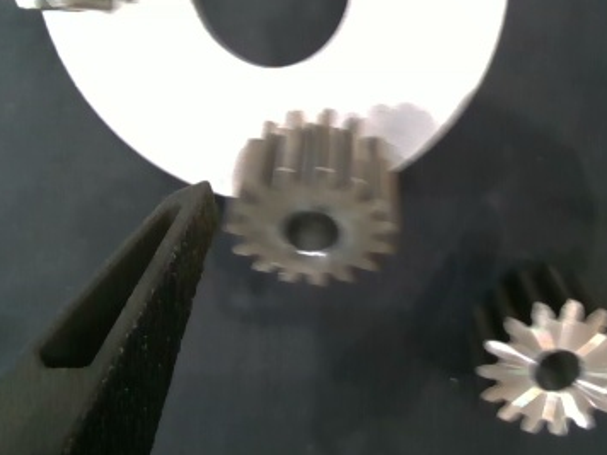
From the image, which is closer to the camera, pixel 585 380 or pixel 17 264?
pixel 585 380

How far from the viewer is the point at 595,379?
6.51 inches

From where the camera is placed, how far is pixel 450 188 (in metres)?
0.180

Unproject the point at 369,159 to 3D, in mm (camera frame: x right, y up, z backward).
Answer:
(17, 18, -144)

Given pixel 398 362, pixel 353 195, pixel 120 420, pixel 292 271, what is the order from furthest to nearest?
pixel 398 362, pixel 292 271, pixel 353 195, pixel 120 420

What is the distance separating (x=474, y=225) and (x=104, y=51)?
0.422ft

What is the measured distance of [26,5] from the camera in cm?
14.3

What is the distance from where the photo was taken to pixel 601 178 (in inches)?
6.71

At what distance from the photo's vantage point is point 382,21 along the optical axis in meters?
0.158

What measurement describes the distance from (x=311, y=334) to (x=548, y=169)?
0.103 meters

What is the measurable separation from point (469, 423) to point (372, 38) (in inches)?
5.82

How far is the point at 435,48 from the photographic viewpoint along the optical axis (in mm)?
158

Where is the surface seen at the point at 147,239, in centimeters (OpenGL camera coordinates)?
(-2.8, -0.2, -10.6)

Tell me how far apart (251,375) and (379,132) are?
107mm

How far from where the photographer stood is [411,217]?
0.185 m

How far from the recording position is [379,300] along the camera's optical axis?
0.198 meters

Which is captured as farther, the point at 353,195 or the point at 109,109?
the point at 109,109

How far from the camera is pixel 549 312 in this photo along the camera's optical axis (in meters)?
0.157

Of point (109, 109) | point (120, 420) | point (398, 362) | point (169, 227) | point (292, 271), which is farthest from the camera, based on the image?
point (398, 362)

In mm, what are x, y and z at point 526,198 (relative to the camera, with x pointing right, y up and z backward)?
(74, 10, -177)

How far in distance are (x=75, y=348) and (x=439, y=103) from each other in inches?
4.72

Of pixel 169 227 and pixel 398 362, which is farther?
pixel 398 362

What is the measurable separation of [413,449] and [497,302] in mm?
76
